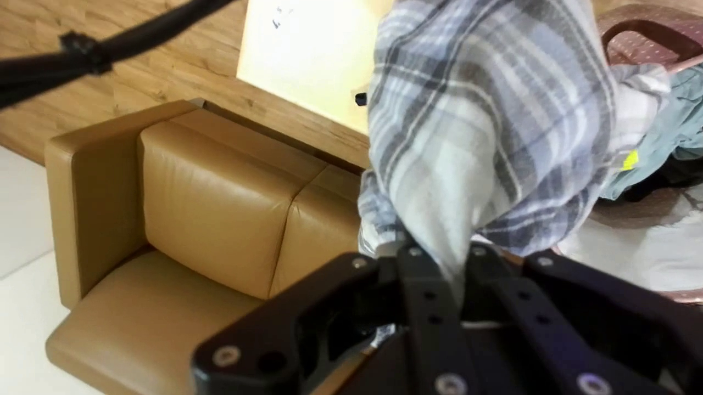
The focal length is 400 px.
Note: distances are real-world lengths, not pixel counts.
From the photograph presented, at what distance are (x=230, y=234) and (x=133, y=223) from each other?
0.403 meters

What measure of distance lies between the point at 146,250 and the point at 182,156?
1.630 ft

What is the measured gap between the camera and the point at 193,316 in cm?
142.7

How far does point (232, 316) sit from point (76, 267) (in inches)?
21.39

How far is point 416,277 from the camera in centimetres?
10.8

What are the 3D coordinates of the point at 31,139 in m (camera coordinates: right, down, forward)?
(-1.765, -0.326, 2.203)

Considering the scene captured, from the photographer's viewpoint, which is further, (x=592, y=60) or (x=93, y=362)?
(x=93, y=362)

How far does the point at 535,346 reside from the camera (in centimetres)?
8.0

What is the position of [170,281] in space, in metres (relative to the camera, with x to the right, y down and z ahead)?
(-0.685, 0.311, 1.505)

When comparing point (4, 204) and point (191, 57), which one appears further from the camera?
point (4, 204)

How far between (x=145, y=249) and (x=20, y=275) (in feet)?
1.839

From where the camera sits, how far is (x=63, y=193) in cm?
122.5

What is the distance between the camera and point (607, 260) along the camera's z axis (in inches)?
26.31

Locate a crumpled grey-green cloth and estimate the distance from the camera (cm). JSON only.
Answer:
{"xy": [673, 125], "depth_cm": 61.7}

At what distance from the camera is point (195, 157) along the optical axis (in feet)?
4.405

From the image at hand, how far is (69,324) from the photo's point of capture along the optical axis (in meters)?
1.392

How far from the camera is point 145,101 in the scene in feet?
6.081

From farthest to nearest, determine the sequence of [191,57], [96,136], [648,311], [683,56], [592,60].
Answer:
1. [191,57]
2. [96,136]
3. [683,56]
4. [592,60]
5. [648,311]
